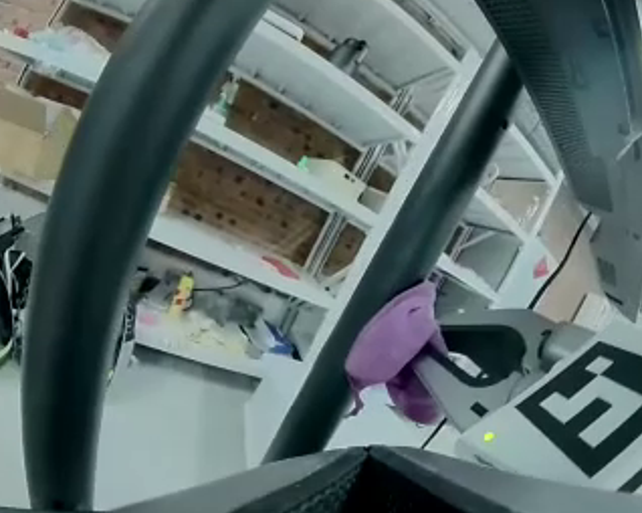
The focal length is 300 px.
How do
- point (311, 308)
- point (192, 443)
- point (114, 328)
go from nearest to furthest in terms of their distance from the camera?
point (114, 328)
point (192, 443)
point (311, 308)

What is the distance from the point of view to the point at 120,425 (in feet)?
2.743

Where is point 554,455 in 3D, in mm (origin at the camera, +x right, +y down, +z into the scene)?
(75, 63, 69)

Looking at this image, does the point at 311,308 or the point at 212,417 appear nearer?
the point at 212,417

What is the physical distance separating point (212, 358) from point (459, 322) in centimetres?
124.7

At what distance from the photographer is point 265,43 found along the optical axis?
109.2cm

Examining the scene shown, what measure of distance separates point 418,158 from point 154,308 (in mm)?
1364

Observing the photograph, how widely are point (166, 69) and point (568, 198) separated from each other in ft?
12.223

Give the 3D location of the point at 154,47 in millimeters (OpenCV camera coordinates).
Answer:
(-70, -87, 111)

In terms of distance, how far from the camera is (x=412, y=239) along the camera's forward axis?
0.235 metres

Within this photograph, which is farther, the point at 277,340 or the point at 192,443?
the point at 277,340

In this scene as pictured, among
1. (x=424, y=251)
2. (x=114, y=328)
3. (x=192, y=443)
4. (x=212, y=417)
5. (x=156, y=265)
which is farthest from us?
(x=156, y=265)

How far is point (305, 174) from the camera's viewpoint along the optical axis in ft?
3.902

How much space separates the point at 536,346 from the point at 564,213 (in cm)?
355.1

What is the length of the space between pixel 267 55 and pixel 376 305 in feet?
4.435

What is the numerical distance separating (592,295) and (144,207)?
15.501 feet

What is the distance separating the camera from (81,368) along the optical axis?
13.1cm

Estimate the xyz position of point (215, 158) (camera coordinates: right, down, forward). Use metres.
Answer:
(-0.584, -0.544, 1.660)

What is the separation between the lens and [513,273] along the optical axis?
170.3 centimetres

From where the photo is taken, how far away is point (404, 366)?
208mm

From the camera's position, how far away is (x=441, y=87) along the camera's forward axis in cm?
151.2

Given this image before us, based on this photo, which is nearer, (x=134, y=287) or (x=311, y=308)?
(x=134, y=287)

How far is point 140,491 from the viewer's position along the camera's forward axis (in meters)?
0.646
